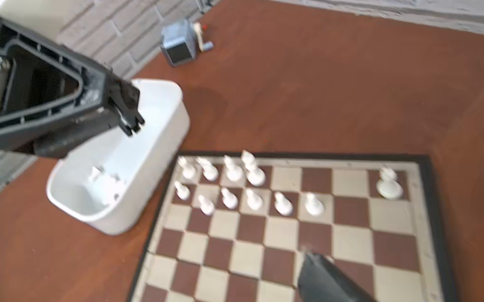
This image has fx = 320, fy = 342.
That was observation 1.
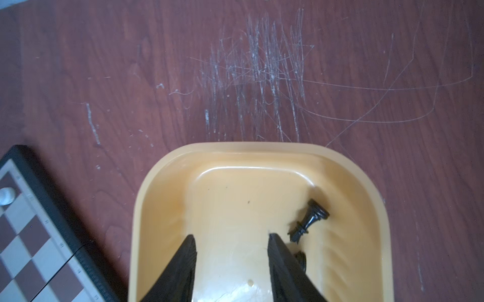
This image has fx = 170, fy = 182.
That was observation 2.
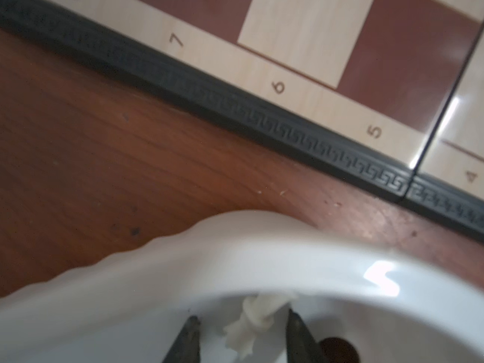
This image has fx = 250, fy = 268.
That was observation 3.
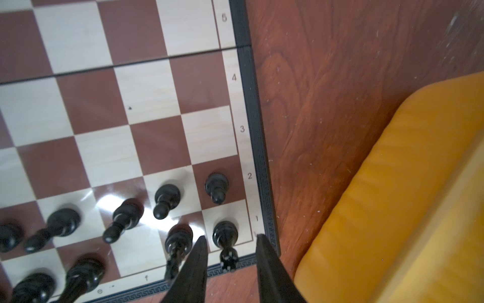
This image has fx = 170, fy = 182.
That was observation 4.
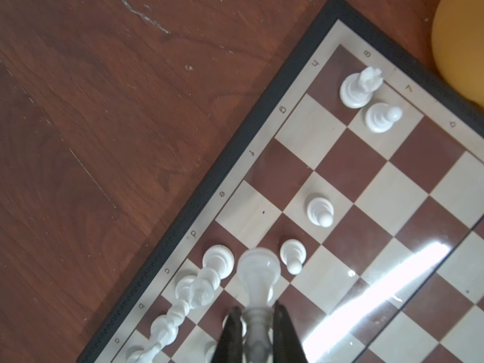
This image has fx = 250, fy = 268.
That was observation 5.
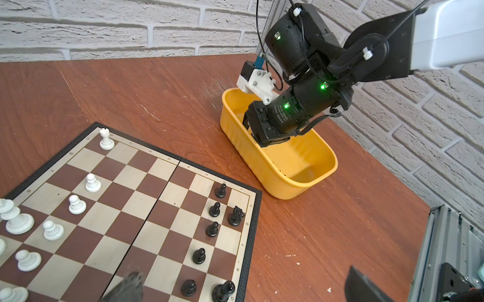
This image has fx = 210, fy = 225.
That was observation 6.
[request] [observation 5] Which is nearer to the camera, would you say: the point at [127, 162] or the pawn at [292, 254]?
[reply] the pawn at [292, 254]
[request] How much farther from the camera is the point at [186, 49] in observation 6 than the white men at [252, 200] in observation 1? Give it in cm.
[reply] 20.4 centimetres
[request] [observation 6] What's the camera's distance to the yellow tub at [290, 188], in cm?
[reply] 34.2 centimetres
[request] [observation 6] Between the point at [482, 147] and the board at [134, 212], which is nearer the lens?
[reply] the board at [134, 212]
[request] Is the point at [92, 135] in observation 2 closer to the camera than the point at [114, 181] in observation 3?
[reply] no
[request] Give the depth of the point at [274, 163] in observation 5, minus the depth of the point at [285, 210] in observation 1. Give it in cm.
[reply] -23.3 centimetres
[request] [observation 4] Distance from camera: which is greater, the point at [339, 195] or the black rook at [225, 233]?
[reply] the point at [339, 195]
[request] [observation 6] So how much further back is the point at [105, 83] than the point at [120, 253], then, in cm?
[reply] 19.7 centimetres
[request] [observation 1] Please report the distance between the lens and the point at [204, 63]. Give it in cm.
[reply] 63.1 centimetres
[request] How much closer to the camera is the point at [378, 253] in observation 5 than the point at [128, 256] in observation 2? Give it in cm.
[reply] 3.5 centimetres
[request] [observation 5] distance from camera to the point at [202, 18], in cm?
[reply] 17.2 centimetres
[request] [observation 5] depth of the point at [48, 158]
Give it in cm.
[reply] 20.1 centimetres
